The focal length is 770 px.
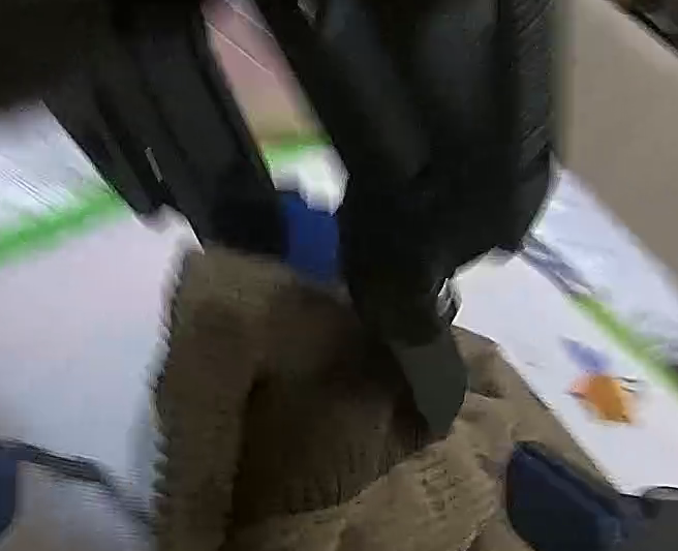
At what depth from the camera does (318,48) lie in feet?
0.306

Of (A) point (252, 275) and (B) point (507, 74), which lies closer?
(B) point (507, 74)

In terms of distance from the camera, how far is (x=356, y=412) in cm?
13.7

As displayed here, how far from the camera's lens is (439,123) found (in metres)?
0.095

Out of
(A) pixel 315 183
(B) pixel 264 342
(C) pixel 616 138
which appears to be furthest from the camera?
(C) pixel 616 138

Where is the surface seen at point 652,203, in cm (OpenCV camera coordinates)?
(58.5, -13.2, 134.9)

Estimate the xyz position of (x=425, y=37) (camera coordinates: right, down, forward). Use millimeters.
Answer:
(10, -27, 85)

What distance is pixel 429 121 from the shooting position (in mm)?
96

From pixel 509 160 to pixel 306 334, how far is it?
0.054 metres

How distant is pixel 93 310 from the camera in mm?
246

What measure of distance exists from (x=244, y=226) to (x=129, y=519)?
0.306 ft

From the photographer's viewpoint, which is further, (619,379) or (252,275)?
(619,379)

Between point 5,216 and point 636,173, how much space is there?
4.319ft

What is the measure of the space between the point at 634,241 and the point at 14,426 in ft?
3.979

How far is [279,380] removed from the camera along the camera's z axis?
0.132 metres

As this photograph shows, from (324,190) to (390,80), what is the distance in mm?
371

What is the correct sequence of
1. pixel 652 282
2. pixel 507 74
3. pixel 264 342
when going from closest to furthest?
1. pixel 507 74
2. pixel 264 342
3. pixel 652 282

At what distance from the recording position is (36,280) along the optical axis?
0.238 meters

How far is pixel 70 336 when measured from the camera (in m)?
0.230

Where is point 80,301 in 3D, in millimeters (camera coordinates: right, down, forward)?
(-85, 9, 245)

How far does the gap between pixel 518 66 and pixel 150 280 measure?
0.219 metres

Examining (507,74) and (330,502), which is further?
(330,502)

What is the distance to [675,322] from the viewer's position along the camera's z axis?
3.318 ft
